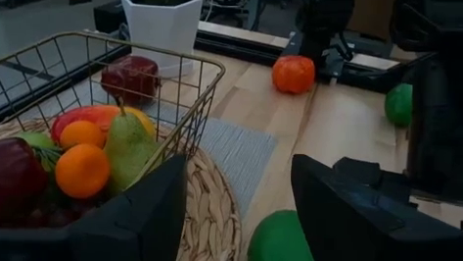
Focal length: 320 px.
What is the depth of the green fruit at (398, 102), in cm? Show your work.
True size: about 6.5 cm
Opposite edges: (398, 85), (398, 126)
Apparent size = 126 - 85 = 41 px
Depth = focal length * true size / apparent size = 320 * 6.5 / 41 = 50.7 cm
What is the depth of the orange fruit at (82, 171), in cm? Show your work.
True size: about 4.4 cm
Opposite edges: (82, 144), (82, 198)
Apparent size = 198 - 144 = 54 px
Depth = focal length * true size / apparent size = 320 * 4.4 / 54 = 26.1 cm
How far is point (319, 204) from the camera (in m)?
0.085
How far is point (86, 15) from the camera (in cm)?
346.1
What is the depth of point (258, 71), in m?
0.655
